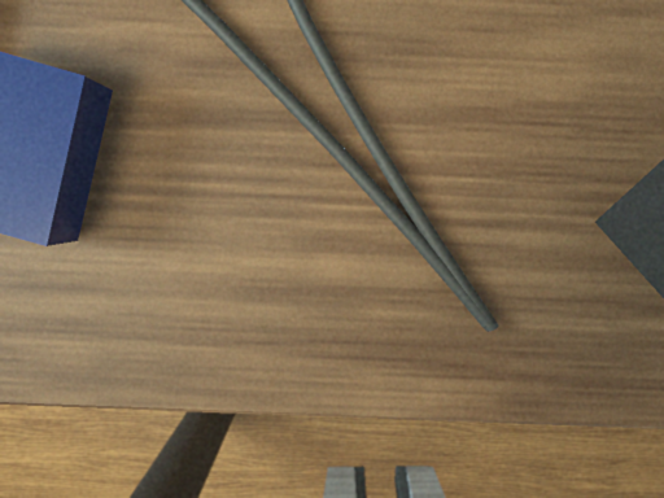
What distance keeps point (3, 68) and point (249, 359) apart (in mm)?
130

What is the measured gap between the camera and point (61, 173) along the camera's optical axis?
0.525 ft

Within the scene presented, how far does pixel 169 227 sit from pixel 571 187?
0.499 ft

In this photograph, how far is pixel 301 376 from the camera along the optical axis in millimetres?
189

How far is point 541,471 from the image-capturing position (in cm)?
105.4

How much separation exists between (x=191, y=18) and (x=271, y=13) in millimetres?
29

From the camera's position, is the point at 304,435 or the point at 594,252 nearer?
the point at 594,252

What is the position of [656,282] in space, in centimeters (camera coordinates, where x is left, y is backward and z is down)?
(-12.1, -17.9, 1.2)

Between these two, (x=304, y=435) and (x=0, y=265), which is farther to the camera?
(x=304, y=435)

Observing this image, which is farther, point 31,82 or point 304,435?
point 304,435

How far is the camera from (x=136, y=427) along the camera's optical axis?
1040mm

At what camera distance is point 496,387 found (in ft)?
0.622

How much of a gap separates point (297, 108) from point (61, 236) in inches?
3.74

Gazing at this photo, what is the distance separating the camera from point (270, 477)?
1.053m

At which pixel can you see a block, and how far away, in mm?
[47,148], 159 mm

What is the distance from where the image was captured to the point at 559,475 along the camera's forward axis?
41.56 inches

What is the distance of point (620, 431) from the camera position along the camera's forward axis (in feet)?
3.431

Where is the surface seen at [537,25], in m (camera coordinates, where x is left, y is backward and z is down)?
(-0.075, -0.175, -0.081)
